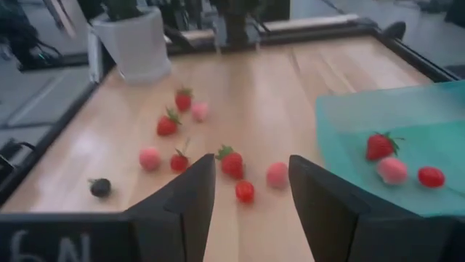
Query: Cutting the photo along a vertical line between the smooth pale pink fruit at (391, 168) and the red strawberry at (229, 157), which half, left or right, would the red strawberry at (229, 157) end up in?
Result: left
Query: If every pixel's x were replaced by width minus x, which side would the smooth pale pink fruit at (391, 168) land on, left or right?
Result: left
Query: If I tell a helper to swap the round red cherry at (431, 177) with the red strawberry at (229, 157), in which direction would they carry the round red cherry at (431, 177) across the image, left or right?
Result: left
